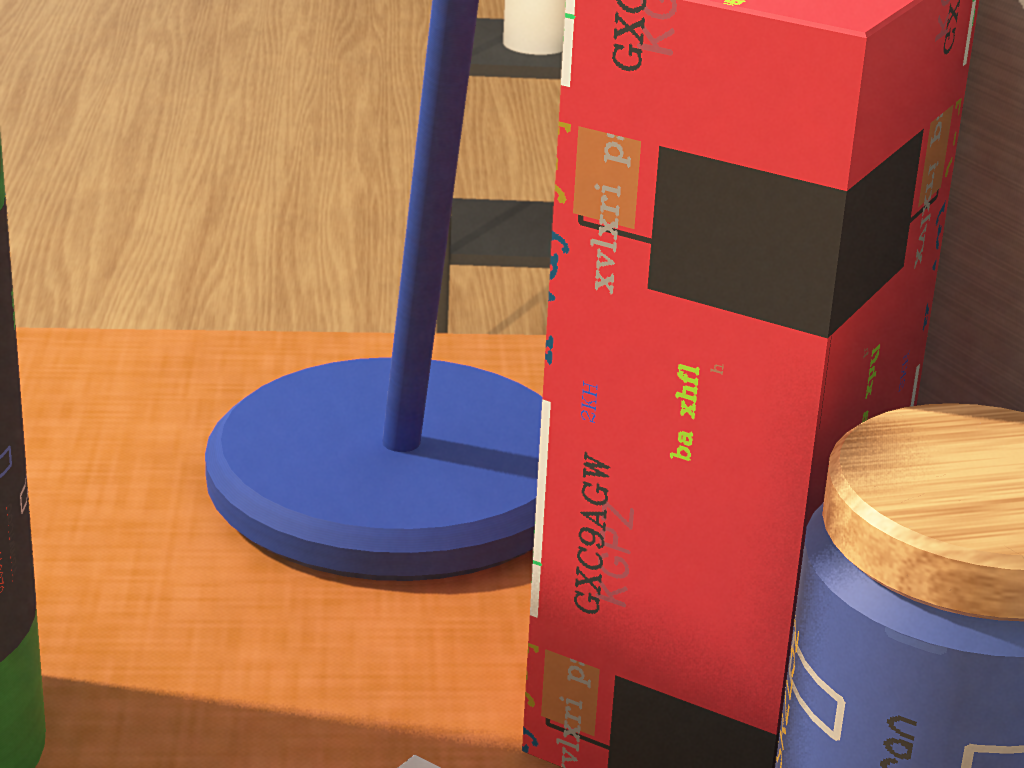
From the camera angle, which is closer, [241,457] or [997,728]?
[997,728]

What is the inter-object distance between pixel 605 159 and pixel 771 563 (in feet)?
0.329

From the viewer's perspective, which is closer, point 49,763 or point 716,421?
point 716,421

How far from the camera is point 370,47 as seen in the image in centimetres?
372.1

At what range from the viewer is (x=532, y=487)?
0.615 m

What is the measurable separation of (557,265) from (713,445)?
0.054m

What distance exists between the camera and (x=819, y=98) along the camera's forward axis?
0.414 metres

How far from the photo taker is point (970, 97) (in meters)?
0.478

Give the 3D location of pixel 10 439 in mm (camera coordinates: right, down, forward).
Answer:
(-116, 13, 471)

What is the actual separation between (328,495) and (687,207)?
0.663ft

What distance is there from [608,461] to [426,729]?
0.340 ft

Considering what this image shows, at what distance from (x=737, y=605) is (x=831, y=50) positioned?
0.136 meters

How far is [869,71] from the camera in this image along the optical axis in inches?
16.19

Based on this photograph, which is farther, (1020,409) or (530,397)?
(530,397)

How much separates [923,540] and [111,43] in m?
3.441

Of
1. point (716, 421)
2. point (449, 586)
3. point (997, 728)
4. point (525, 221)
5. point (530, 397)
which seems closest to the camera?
point (997, 728)

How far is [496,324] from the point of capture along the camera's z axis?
271.3cm

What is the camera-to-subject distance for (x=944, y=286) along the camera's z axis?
1.640 ft

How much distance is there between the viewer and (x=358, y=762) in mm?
522

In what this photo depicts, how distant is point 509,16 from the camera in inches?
88.69

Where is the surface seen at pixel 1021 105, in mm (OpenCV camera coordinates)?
(116, -64, 465)

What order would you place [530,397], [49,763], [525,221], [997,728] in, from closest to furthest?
[997,728], [49,763], [530,397], [525,221]

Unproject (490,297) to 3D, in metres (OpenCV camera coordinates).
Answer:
(-0.029, -0.119, 2.787)
